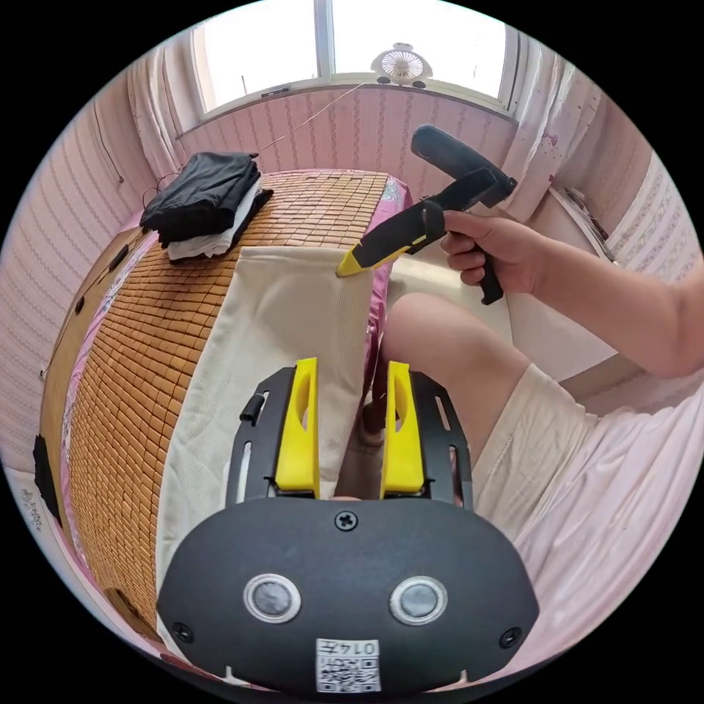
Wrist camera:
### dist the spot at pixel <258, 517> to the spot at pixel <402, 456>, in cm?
5.2 centimeters.

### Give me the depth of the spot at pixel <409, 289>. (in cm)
110.5 centimeters.

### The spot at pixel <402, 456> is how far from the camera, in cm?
6.9 centimeters.

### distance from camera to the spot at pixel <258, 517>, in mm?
44 millimeters.

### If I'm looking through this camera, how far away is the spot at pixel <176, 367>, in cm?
31.3 centimeters.

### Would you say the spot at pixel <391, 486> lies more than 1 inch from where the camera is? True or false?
True.

